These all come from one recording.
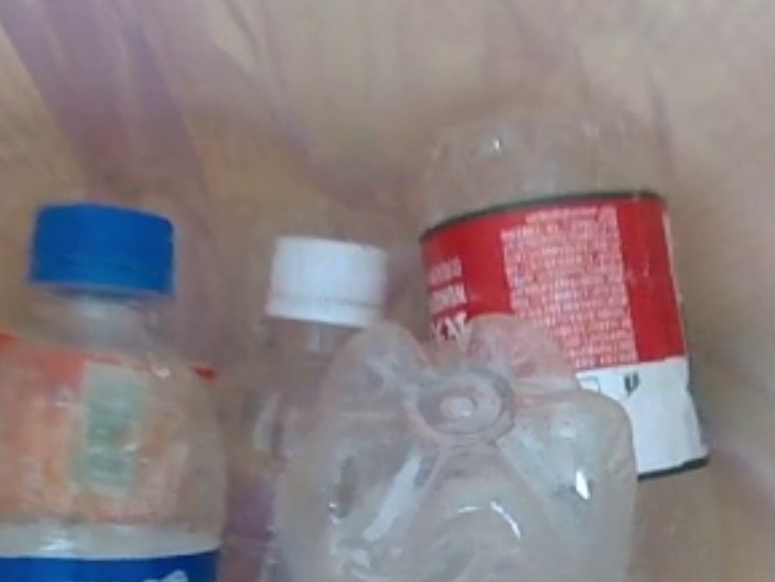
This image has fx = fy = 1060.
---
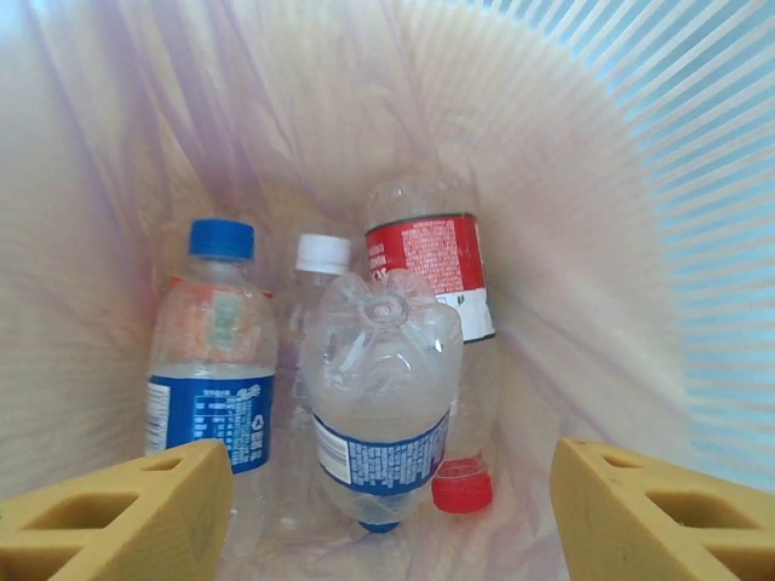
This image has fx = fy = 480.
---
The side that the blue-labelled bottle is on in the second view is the left.
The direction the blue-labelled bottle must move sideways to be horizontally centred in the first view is right.
